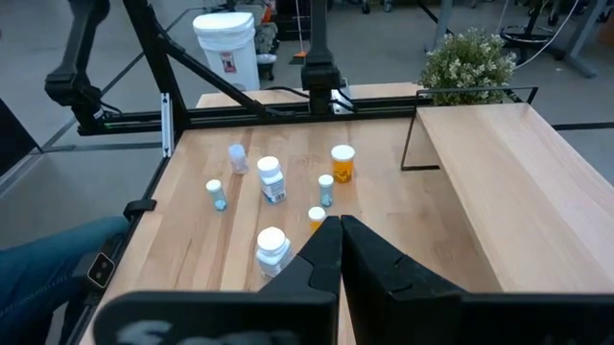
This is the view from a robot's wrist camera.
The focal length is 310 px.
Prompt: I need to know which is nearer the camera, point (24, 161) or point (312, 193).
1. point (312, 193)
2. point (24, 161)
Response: 1. point (312, 193)

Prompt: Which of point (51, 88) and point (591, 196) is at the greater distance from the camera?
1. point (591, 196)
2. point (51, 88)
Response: 2. point (51, 88)

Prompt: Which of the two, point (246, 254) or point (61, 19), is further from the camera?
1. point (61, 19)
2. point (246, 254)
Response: 1. point (61, 19)

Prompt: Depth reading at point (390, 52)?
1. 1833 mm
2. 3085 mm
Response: 2. 3085 mm

